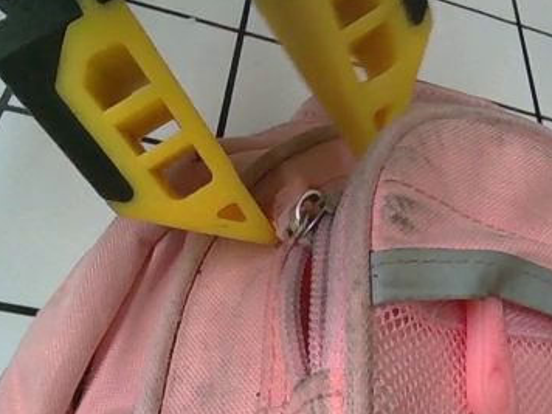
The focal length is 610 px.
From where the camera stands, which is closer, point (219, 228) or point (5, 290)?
point (219, 228)

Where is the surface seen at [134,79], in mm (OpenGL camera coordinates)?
(-28, 25, -126)

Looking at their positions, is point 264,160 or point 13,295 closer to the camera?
point 264,160

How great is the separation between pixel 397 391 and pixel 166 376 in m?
0.056

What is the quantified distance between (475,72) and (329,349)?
350 millimetres

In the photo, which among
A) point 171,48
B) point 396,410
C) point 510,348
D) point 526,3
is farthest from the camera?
point 526,3

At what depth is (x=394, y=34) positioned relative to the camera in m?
0.134

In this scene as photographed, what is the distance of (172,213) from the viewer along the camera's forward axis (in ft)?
0.438

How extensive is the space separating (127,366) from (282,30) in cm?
9.5

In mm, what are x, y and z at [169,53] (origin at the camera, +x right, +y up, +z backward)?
(-57, 83, -349)

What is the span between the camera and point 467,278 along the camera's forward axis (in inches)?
4.71

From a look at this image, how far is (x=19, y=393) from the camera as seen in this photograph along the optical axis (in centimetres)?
15.4

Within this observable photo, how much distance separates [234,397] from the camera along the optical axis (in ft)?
0.413

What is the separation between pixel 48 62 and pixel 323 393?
76mm

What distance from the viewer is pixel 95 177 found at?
0.415ft

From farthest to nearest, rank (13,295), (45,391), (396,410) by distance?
1. (13,295)
2. (45,391)
3. (396,410)

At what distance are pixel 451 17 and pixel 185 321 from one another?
36.9 centimetres

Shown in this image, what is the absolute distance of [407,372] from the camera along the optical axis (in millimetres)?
107

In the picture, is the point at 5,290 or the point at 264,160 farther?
the point at 5,290

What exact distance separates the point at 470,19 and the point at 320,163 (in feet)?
1.097

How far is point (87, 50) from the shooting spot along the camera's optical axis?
117 millimetres

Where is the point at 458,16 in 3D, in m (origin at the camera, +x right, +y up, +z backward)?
(0.133, 0.138, -0.442)

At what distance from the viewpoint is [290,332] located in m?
0.121
